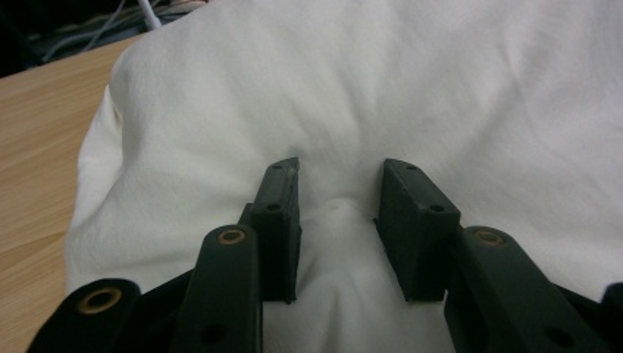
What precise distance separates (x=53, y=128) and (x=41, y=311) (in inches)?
5.44

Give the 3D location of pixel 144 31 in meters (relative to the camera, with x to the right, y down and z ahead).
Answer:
(-0.842, -0.732, 1.597)

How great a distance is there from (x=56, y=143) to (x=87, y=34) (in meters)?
1.842

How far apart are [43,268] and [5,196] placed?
6.7 centimetres

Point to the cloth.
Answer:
(441, 88)

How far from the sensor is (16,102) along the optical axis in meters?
0.248

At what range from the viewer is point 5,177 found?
19.8 centimetres

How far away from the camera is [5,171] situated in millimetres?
201

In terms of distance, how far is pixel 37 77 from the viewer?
268mm

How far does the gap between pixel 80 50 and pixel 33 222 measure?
5.841 ft

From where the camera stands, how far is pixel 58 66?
277 mm

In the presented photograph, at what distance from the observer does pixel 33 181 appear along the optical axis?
0.634ft

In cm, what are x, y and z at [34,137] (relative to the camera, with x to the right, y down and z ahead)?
(-19.2, -2.7, 21.9)

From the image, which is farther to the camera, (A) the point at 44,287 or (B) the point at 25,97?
(B) the point at 25,97

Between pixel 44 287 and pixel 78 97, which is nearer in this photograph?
pixel 44 287

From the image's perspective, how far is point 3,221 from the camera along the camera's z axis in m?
0.176

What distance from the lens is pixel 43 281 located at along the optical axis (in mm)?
152
